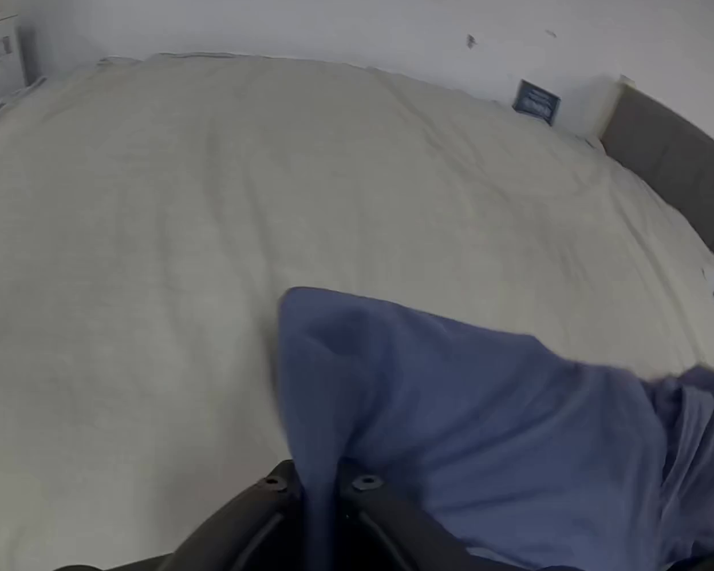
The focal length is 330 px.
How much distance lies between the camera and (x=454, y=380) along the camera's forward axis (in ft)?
0.483

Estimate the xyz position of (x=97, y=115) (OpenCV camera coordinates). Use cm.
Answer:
(-35.2, -25.7, 32.2)

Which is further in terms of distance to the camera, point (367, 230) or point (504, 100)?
point (504, 100)

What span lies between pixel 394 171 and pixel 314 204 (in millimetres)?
108

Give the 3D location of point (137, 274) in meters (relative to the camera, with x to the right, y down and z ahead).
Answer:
(-0.128, -0.009, 0.162)

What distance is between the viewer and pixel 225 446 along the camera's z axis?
4.55 inches

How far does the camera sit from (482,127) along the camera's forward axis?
53.4cm

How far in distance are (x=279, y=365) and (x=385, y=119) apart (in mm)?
389

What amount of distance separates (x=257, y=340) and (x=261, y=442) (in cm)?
5.1

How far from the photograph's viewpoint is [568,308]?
0.760ft

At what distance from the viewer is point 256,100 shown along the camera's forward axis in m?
0.392

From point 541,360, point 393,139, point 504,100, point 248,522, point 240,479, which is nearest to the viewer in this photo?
point 248,522

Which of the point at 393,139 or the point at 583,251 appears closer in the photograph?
the point at 583,251

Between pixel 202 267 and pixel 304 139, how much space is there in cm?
20.4

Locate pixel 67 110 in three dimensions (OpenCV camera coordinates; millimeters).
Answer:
(-456, -311, 340)

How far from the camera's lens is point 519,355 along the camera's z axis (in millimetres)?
171

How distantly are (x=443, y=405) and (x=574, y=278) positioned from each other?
0.216 m

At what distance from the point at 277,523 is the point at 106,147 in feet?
1.239

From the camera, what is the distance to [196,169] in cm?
24.5

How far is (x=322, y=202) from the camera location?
24.2 cm

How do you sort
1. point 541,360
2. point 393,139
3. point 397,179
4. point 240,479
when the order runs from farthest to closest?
point 393,139, point 397,179, point 541,360, point 240,479

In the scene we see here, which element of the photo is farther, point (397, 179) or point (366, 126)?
point (366, 126)

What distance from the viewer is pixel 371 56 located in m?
0.902
